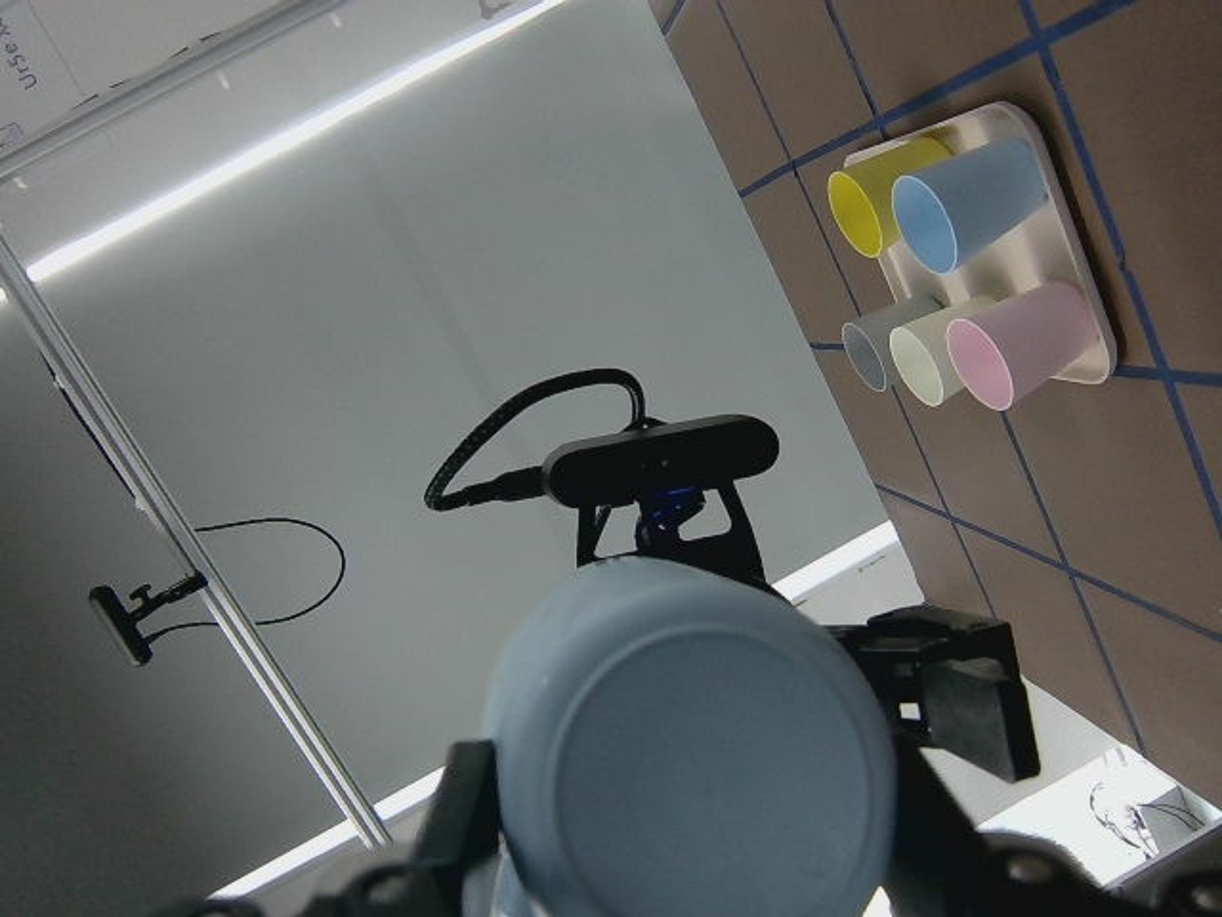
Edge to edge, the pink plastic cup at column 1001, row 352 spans 6.5 centimetres.
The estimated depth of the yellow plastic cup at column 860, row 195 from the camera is 70.3 centimetres.
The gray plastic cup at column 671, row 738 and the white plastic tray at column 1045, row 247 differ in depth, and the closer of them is the gray plastic cup.
